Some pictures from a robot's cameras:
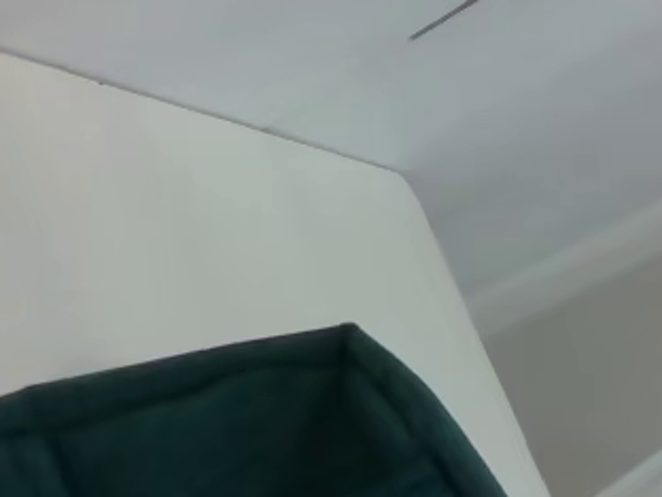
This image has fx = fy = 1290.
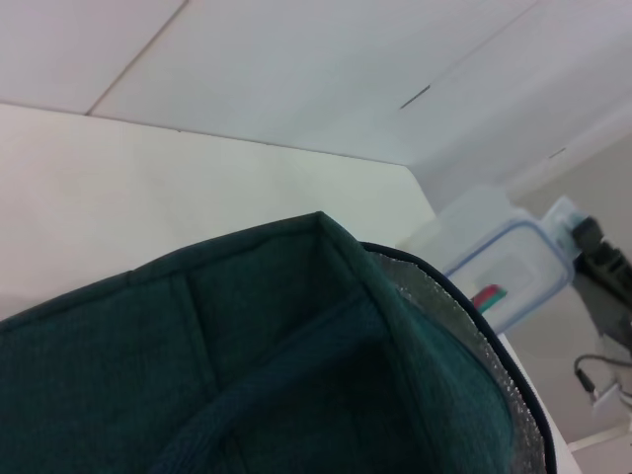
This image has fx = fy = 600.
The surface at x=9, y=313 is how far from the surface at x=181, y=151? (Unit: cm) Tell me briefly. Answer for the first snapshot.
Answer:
Around 19.6 cm.
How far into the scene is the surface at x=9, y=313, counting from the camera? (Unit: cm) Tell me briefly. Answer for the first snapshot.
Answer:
It's about 48.3 cm away.
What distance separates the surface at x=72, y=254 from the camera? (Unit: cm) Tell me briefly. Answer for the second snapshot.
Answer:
Estimated at 40.7 cm.
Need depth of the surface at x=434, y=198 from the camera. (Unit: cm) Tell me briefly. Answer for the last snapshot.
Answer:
122.6 cm, roughly.
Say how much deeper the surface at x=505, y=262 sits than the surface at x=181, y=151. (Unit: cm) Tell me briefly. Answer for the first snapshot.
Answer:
by 67.2 cm
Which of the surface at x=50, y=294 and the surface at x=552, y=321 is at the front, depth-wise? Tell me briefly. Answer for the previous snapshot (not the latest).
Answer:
That would be the surface at x=50, y=294.
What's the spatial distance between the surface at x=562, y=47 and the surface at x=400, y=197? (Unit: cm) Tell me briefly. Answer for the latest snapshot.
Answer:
Around 28.3 cm, point to point.
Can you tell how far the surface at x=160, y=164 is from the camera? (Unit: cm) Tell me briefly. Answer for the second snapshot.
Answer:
About 52.1 cm from the camera.
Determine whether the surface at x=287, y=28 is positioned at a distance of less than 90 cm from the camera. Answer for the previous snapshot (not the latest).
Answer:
Yes.
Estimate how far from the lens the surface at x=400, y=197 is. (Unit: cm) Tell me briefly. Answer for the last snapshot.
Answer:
The depth is 87.9 cm.
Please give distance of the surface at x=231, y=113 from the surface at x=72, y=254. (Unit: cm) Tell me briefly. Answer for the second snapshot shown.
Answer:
I'd say 22.8 cm.
